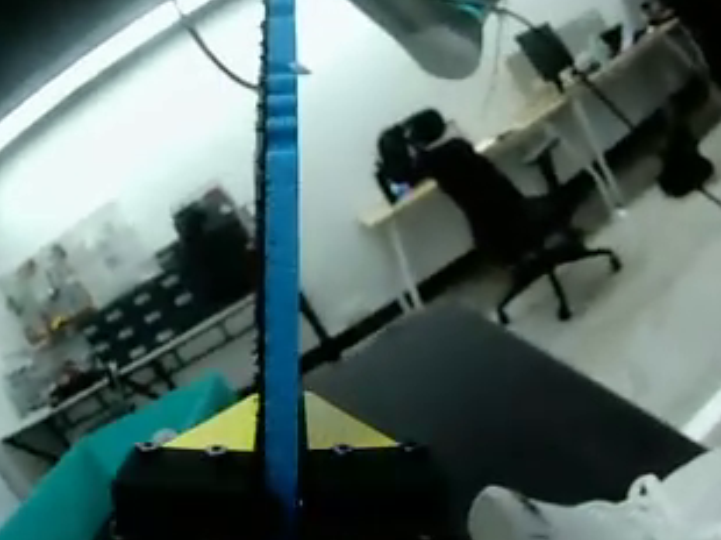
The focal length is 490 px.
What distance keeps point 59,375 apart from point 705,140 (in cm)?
468.1

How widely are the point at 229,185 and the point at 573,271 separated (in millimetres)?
2173

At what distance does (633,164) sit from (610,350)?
7.128ft

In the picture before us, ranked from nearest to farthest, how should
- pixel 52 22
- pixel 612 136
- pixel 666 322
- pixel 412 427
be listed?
1. pixel 412 427
2. pixel 666 322
3. pixel 52 22
4. pixel 612 136

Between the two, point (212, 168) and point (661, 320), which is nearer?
point (661, 320)

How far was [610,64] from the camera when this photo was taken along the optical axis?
272.5 centimetres

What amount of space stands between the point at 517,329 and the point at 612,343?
0.630 metres

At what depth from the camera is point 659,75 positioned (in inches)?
131.73

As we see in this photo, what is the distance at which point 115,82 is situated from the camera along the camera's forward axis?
2.932 metres

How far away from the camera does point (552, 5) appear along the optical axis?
3.186 metres

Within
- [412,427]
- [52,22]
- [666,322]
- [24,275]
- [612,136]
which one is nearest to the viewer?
[412,427]

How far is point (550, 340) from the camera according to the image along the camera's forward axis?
2.039 metres

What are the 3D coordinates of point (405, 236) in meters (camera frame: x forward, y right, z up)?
(3.330, 0.310, 0.224)

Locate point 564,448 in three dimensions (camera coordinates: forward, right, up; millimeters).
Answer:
(403, 189, -164)

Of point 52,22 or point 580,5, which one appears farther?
point 580,5

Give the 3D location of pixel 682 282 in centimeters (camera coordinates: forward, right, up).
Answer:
(172.1, 134.2, -9.4)

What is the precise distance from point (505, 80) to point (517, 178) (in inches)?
28.57

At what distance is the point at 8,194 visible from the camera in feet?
9.693

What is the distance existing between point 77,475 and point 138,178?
279.0cm

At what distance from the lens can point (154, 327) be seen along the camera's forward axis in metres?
2.758

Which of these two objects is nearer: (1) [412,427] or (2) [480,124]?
(1) [412,427]

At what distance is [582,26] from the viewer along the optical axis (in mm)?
3212

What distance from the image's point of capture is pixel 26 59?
250.7 cm
